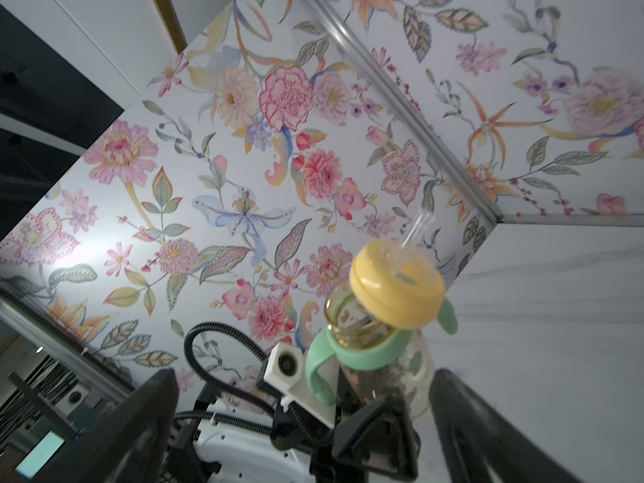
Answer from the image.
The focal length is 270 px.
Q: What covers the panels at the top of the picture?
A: A colorful floral pattern covers the panels.
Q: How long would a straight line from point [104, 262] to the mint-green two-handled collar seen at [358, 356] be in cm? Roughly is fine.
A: 73 centimeters
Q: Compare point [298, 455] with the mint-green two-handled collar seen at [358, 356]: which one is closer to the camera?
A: The mint-green two-handled collar seen at [358, 356]
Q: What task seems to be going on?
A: A robot seems to be handling a baby bottle or sippy cup with a yellow top.
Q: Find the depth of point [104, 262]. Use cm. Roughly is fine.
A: 64 centimeters
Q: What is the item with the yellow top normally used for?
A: It is normally used for giving a baby or young child a drink.
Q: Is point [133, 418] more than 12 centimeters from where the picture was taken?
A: Nope
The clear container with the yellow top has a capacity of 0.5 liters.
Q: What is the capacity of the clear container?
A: The clear container has a capacity of 0.5 liters.
